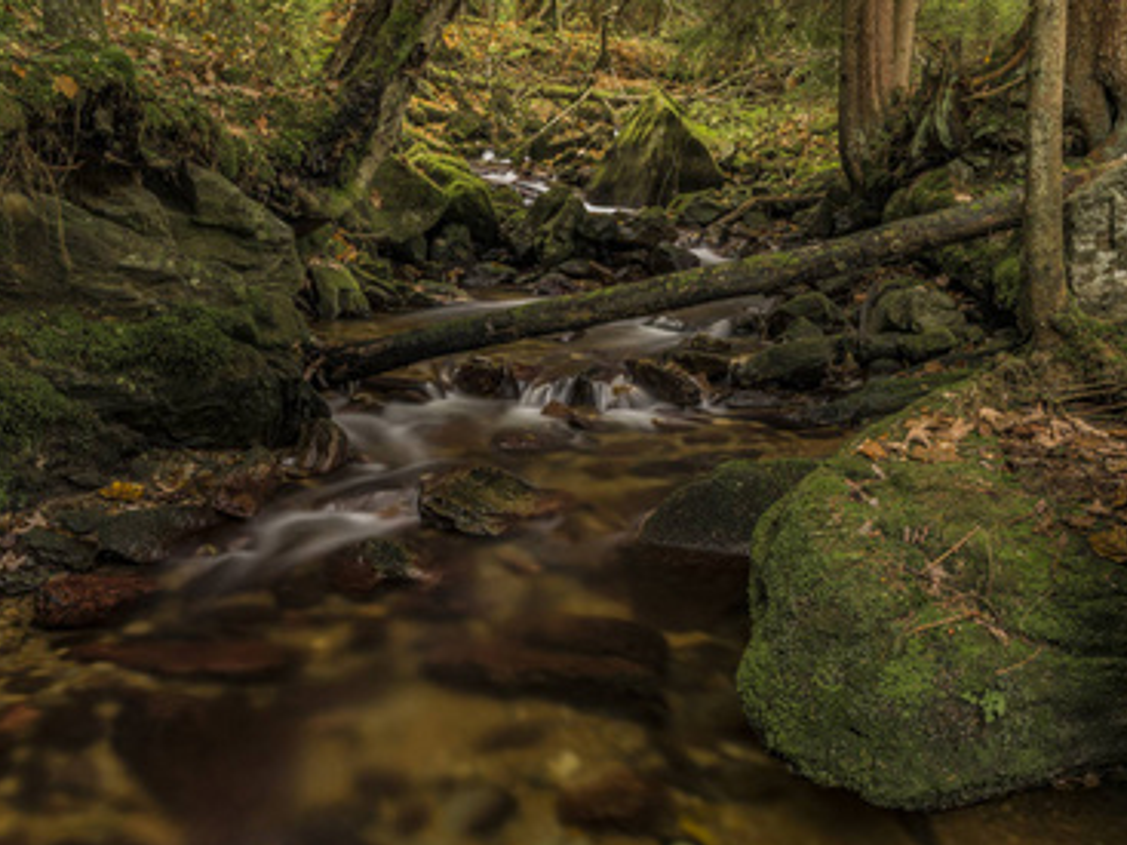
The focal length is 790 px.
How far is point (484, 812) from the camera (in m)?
3.205
